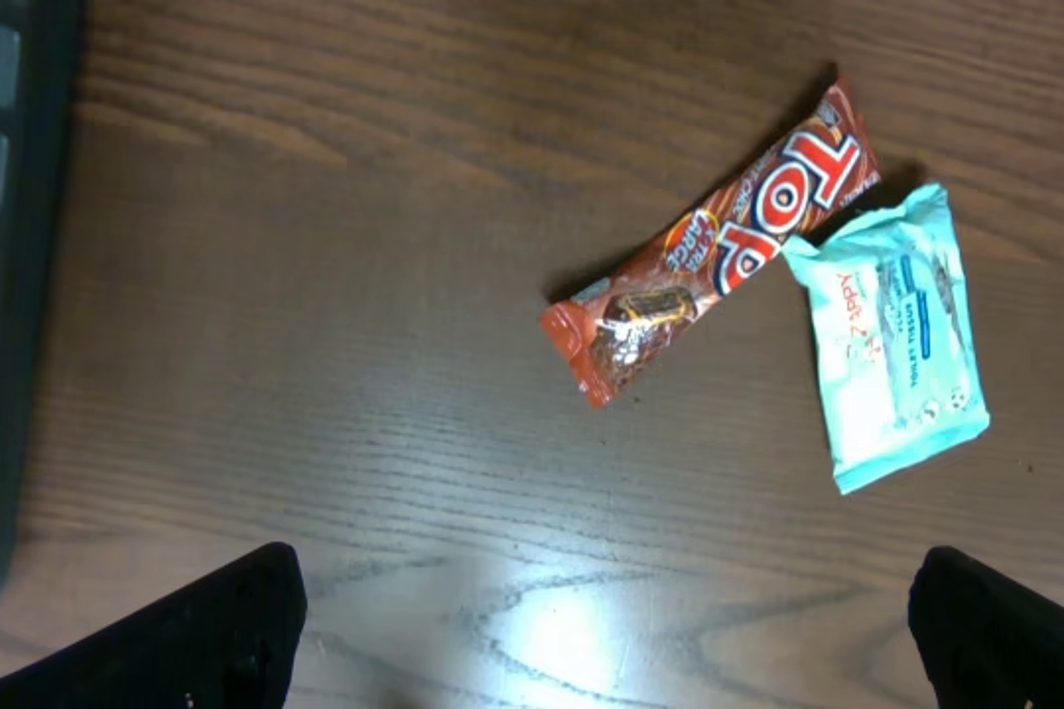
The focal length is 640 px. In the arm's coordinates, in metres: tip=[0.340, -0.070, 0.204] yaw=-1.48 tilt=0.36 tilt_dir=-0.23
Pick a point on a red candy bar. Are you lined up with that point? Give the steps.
Red candy bar: pixel (623, 318)
Spot straight below the gripper: (548, 375)
Gap right in the image ≈ 0.032 m
Gap up in the image ≈ 0.029 m
Image right, in the arm's axes = (cos(yaw), sin(yaw)) = (cos(-1.48), sin(-1.48)) = (0.091, -0.996)
Image up, in the arm's axes = (-sin(yaw), cos(yaw)) = (0.996, 0.091)
Move = gap right × image right + gap up × image up = 0.032 × (0.091, -0.996) + 0.029 × (0.996, 0.091) = (0.032, -0.029) m
Goal = tip + move = (0.340, -0.070) + (0.032, -0.029) = (0.372, -0.099) m
Length of the move = √(0.032² + (-0.029)²) = 0.043 m
Lined up (within 0.02 m)? 0.043 ≥ 0.02, so no
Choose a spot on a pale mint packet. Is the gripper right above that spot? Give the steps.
Pale mint packet: pixel (881, 276)
Spot straight below the gripper: (548, 375)
Gap right in the image ≈ 0.143 m
Gap up in the image ≈ 0.049 m
Image right, in the arm's axes = (cos(yaw), sin(yaw)) = (cos(-1.48), sin(-1.48)) = (0.091, -0.996)
Image up, in the arm's axes = (-sin(yaw), cos(yaw)) = (0.996, 0.091)
Move = gap right × image right + gap up × image up = 0.143 × (0.091, -0.996) + 0.049 × (0.996, 0.091) = (0.062, -0.138) m
Goal = tip + move = (0.340, -0.070) + (0.062, -0.138) = (0.402, -0.208) m
Length of the move = √(0.062² + (-0.138)²) = 0.151 m
Lined up (within 0.02 m)? 0.151 ≥ 0.02, so no
